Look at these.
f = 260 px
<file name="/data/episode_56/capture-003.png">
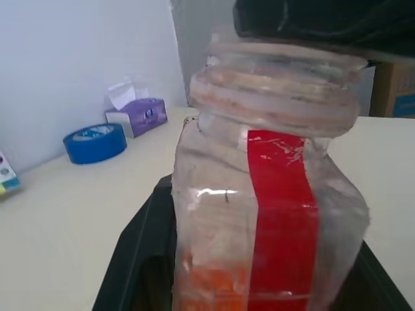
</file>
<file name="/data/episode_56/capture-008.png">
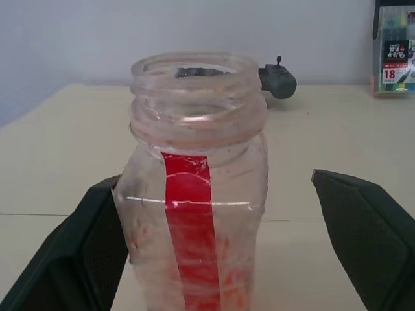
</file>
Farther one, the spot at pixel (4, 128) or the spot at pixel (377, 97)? The spot at pixel (377, 97).
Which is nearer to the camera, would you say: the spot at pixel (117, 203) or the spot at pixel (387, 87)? The spot at pixel (117, 203).
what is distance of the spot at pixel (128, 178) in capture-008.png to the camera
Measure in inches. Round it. 3 inches.
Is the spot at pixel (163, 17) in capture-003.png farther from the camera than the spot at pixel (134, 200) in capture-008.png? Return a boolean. True
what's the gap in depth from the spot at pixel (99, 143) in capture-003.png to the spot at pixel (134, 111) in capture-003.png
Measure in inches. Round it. 4 inches.
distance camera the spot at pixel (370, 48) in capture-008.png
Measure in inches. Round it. 20 inches.
